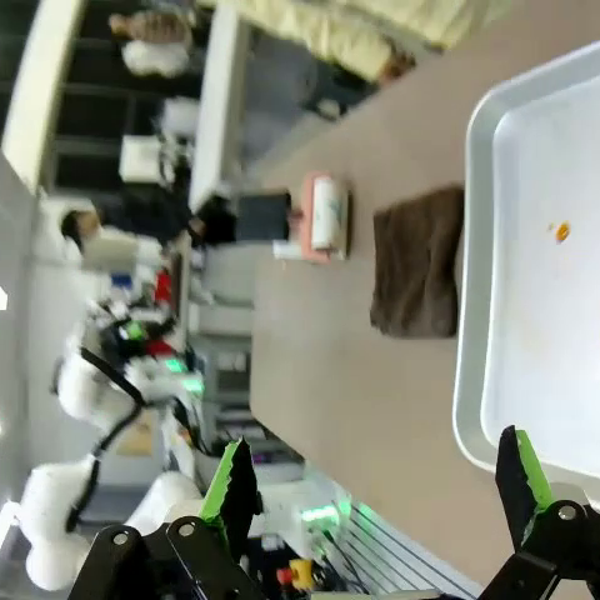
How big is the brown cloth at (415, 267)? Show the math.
True size: about 16.4 cm
Endpoints: (413, 336), (419, 197)
Size in pixels = sqrt((419 - 413)^2 + (336 - 197)^2) = 139 px
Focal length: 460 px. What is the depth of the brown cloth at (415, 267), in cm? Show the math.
Distance = focal length * true size / size in pixels = 460 * 16.4 / 139 = 54.3 cm
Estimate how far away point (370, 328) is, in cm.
62.1
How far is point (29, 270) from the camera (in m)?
5.25
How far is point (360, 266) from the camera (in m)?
0.66
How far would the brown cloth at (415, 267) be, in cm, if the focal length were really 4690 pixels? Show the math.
Distance = focal length * true size / size in pixels = 4690 * 16.4 / 139 = 553.4 cm
